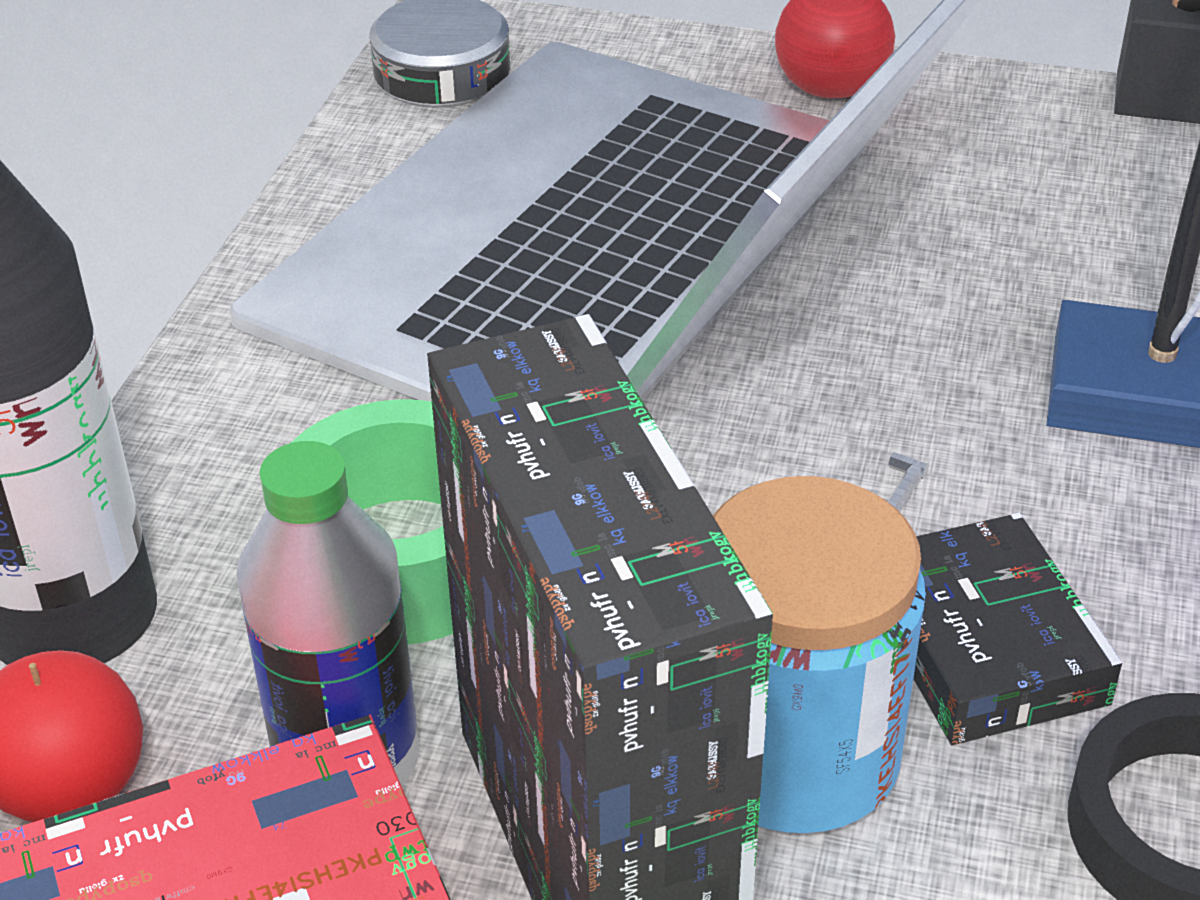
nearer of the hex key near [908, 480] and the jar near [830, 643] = The jar.
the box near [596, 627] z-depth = 55cm.
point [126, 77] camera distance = 270cm.
